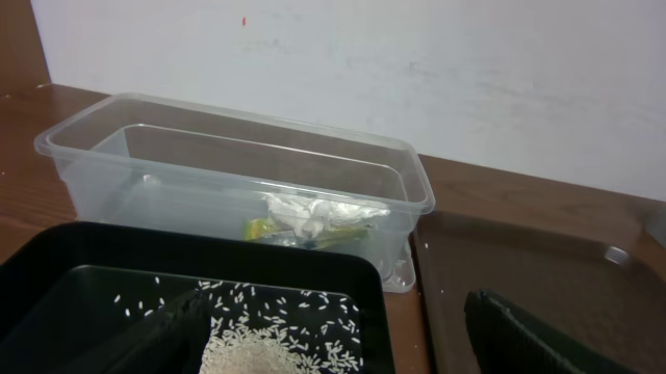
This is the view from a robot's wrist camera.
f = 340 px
**Question:** How far should the end effector advance along its axis to be level with the brown serving tray at [567, 276]? Measure in centimetres. Answer in JSON.
**Answer:** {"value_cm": 23.3}

**Question:** What distance lies between the black tray at [84, 263] and the tips of the gripper? Measure in centimetres. Answer in JSON.
**Answer:** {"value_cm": 28.8}

**Question:** The brown serving tray at [567, 276], left or right of the fingertips, and how much? Measure in centimetres. Answer in JSON. Positive means right.
**Answer:** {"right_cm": 26.9}

